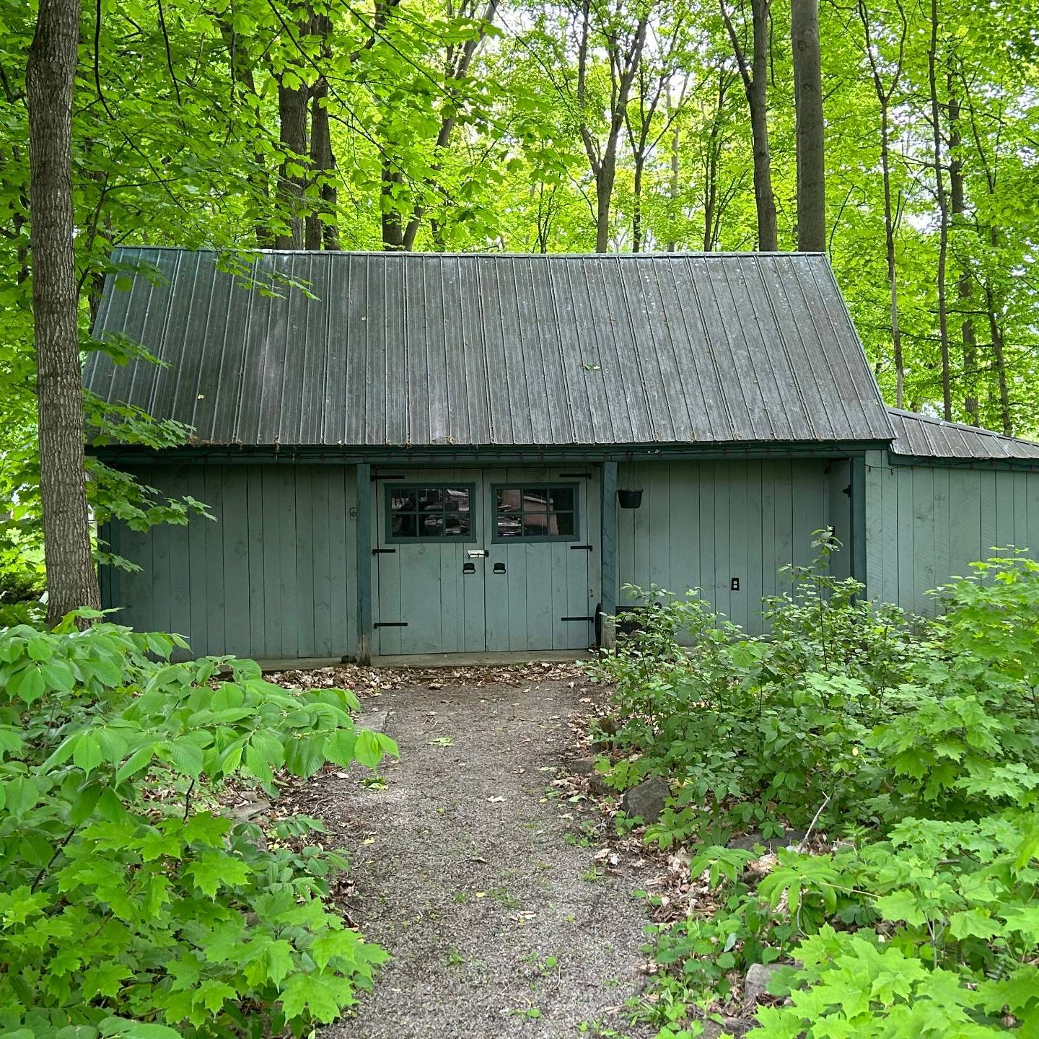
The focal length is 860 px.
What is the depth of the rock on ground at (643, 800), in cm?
504.7
